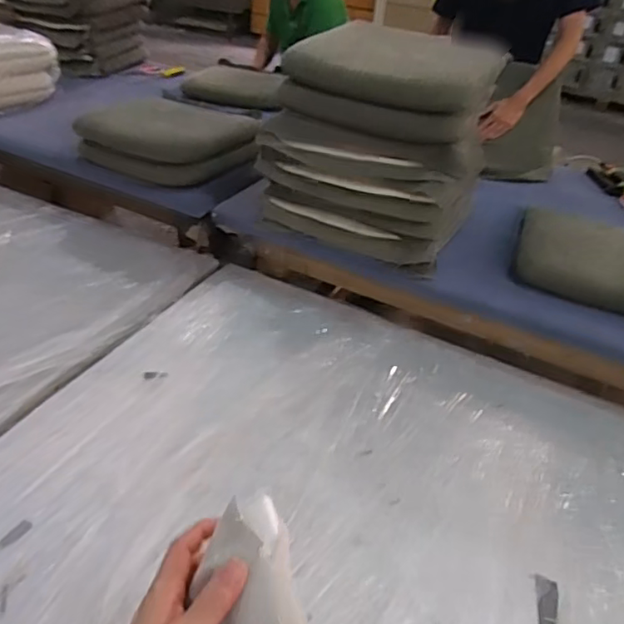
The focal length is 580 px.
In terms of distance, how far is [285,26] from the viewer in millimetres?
2558

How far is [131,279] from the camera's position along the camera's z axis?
1460 mm

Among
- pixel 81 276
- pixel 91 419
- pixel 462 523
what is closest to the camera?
pixel 462 523

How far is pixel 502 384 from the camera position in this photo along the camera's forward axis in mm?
1261

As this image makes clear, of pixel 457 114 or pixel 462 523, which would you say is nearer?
pixel 462 523

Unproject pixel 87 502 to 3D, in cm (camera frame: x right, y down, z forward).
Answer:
(-36.6, 31.0, 94.2)

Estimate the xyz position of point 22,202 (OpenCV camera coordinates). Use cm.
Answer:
(-87.0, -32.8, 173.5)

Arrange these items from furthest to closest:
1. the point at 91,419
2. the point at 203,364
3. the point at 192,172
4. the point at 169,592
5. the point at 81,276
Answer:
the point at 192,172 > the point at 81,276 > the point at 203,364 > the point at 91,419 > the point at 169,592

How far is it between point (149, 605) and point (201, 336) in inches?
34.65

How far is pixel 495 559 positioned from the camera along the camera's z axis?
0.930 meters

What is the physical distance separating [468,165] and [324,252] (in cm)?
41.8

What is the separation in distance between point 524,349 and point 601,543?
479mm

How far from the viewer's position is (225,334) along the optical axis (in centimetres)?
130.6

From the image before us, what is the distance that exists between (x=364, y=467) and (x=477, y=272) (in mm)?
641

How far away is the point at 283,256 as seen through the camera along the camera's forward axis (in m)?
1.536

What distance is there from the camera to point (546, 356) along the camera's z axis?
1307 mm

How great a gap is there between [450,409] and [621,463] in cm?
32.6

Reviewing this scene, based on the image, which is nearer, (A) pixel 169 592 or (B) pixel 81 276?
(A) pixel 169 592

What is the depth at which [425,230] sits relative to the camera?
128.4cm

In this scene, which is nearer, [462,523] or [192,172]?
[462,523]

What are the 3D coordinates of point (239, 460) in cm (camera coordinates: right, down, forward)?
(-13.2, 27.0, 105.0)

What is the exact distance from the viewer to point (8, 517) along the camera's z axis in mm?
913

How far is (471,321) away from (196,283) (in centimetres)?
68.7
